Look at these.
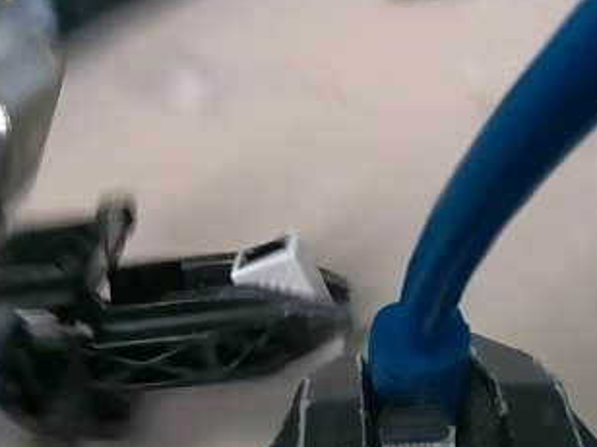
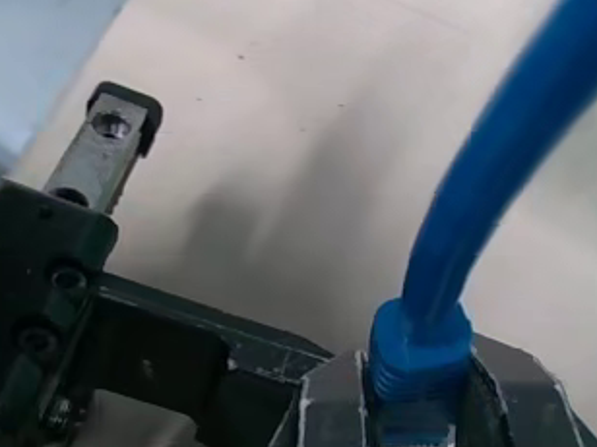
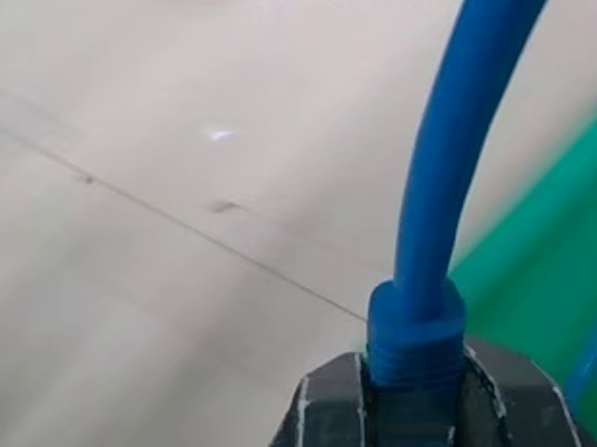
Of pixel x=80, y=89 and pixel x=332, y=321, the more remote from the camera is pixel x=80, y=89.
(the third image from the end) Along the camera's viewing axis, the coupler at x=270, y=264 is 23 centimetres out.
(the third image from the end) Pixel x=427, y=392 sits 8 centimetres from the camera.
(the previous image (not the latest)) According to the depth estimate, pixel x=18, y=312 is 11 centimetres from the camera.
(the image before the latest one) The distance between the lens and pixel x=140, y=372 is 13 centimetres.
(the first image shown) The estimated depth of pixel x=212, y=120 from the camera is 45 centimetres.
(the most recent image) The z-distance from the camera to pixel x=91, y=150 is 39 centimetres.
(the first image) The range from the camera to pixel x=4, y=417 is 21 centimetres.
